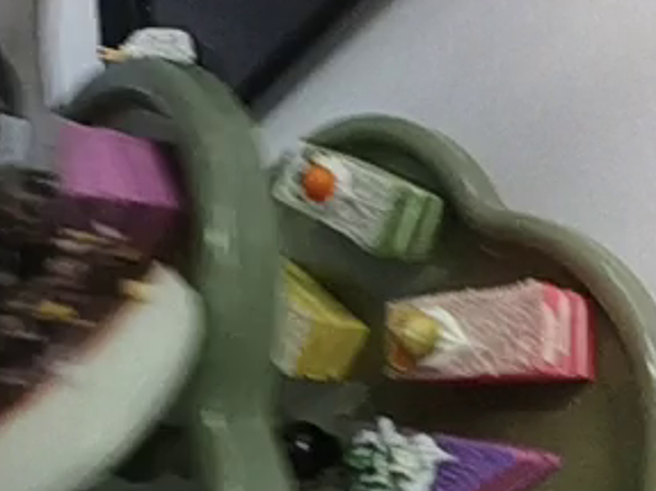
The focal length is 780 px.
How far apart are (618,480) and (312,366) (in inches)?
5.27

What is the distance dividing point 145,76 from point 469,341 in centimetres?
12.6

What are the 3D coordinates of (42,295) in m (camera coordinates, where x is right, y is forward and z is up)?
(-0.049, 0.128, -0.008)

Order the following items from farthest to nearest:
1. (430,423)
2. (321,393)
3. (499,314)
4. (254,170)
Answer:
(321,393) → (430,423) → (499,314) → (254,170)

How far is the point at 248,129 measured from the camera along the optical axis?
18.0 centimetres

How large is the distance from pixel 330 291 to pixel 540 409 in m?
0.112

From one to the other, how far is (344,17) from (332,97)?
4.0 cm

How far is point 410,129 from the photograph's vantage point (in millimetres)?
316

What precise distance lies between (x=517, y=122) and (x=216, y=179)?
0.522ft

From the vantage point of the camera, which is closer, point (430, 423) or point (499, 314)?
point (499, 314)

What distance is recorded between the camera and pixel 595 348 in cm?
24.1

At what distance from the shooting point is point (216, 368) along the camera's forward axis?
0.157 m

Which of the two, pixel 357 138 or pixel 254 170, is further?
pixel 357 138

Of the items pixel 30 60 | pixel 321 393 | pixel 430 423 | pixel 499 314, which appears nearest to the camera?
pixel 30 60

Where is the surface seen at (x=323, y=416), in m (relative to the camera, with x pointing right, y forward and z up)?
(-0.001, 0.325, -0.073)

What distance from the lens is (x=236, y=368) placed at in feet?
0.521

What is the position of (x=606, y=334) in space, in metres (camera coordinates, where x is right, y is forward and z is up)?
(0.090, 0.238, -0.027)

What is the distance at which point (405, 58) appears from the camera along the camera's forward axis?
340mm

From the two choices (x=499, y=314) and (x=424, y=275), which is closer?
(x=499, y=314)

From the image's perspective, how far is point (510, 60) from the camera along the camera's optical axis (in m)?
0.297

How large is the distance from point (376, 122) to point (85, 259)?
0.695 feet

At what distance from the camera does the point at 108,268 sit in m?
0.134

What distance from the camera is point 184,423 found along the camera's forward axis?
158 mm
